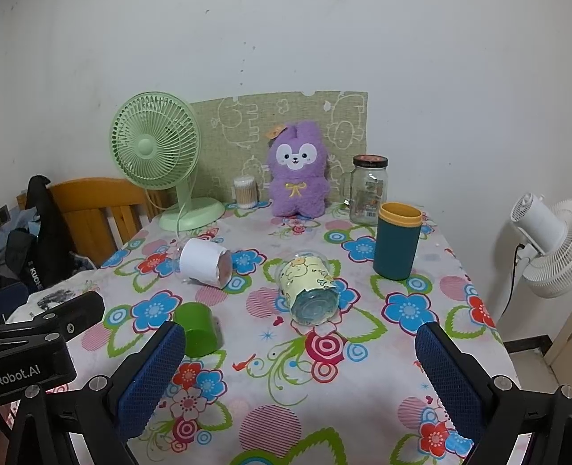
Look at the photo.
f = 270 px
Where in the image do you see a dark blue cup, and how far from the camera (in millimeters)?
(397, 241), 369 millimeters
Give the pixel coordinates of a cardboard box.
No cardboard box visible.
